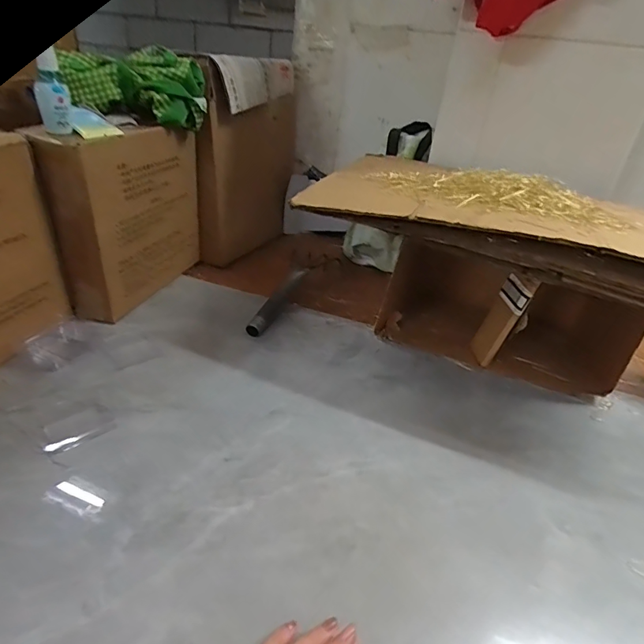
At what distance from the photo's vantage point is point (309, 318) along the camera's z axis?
77.2 centimetres

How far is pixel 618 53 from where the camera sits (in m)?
0.717

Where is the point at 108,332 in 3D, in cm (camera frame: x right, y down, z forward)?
(-32.2, 1.6, 65.6)

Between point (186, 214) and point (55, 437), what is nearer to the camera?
point (55, 437)

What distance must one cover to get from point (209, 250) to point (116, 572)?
676mm

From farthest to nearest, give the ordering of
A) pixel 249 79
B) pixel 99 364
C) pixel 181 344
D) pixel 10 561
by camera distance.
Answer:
1. pixel 249 79
2. pixel 181 344
3. pixel 99 364
4. pixel 10 561

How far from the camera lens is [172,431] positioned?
1.709ft

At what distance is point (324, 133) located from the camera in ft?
3.517

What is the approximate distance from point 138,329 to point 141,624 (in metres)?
0.426

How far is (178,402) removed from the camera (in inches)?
22.19

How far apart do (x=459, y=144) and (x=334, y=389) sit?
1.818 ft

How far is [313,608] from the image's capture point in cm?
37.1

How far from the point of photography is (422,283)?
809mm

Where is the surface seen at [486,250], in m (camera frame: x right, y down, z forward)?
(0.200, -0.087, 0.530)

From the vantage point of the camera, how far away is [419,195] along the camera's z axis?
610mm

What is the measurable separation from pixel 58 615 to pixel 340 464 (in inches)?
11.44

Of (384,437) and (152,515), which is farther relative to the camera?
(384,437)

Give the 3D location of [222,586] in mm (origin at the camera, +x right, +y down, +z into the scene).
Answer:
(-86, 230, 378)

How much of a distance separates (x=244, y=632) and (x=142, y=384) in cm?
33.5

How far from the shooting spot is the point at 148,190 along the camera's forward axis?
0.701 meters

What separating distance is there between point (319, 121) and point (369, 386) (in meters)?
0.725

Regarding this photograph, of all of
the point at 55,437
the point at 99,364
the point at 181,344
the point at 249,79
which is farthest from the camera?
the point at 249,79
